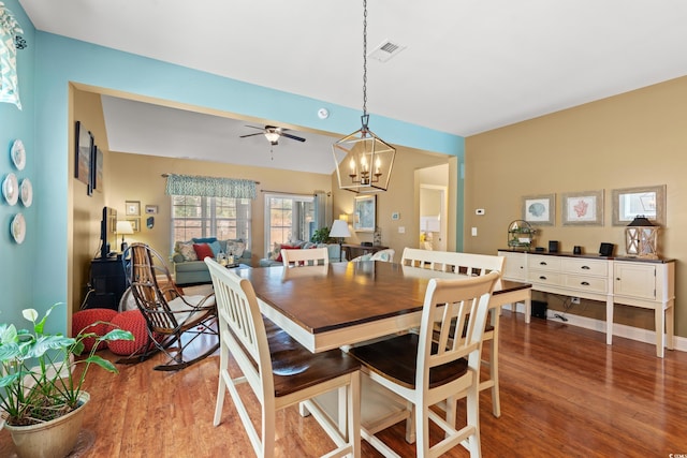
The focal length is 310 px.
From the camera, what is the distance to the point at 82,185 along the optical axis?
3582 millimetres

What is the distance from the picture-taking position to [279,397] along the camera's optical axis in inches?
46.2

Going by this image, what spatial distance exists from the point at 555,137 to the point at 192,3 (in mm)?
3931

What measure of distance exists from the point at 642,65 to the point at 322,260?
3.23m

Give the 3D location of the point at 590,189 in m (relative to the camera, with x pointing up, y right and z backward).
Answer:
(0.44, 2.76, -3.46)

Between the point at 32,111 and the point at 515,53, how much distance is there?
142 inches

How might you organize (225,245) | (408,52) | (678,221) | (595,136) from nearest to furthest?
(408,52) < (678,221) < (595,136) < (225,245)

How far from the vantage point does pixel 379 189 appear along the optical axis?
2.07 meters

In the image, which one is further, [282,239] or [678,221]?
[282,239]

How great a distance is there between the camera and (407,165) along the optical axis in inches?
244

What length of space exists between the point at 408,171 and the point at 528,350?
13.2 feet

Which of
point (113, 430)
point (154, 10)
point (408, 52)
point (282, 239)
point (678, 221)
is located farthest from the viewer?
point (282, 239)

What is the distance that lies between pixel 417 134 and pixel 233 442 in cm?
388

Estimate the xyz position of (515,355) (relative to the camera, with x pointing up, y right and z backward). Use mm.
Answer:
(-1109, 1509, -2719)

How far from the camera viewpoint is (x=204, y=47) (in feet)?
8.00

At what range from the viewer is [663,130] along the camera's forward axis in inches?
117

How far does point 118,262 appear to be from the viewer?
12.4 ft

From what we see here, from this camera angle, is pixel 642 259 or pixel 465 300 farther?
pixel 642 259

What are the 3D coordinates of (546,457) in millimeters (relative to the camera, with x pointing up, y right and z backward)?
(-1121, 997, -1522)

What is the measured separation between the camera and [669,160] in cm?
295

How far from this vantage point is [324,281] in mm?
1837

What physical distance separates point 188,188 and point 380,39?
5.70 metres

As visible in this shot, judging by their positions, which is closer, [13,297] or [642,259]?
[13,297]
